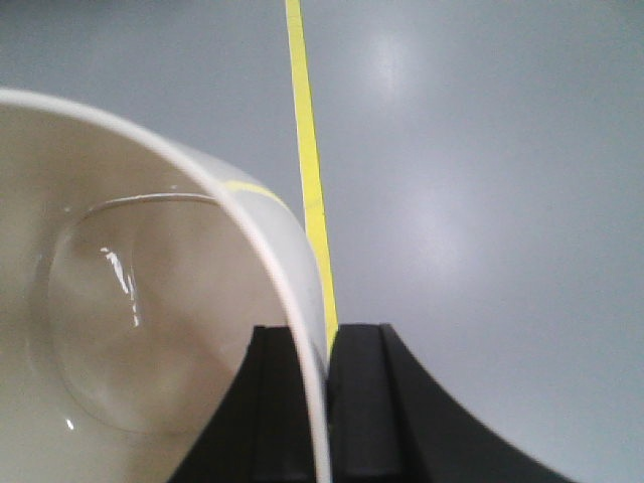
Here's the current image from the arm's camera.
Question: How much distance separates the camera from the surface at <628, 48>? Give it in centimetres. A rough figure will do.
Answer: 155

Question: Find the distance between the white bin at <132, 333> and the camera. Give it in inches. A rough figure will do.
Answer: 7

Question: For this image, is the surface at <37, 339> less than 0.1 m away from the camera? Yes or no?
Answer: No

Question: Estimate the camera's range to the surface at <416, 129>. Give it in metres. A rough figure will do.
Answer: 1.49

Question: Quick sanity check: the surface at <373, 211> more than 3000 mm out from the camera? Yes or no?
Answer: No

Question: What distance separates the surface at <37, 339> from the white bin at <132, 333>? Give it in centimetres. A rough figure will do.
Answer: 3

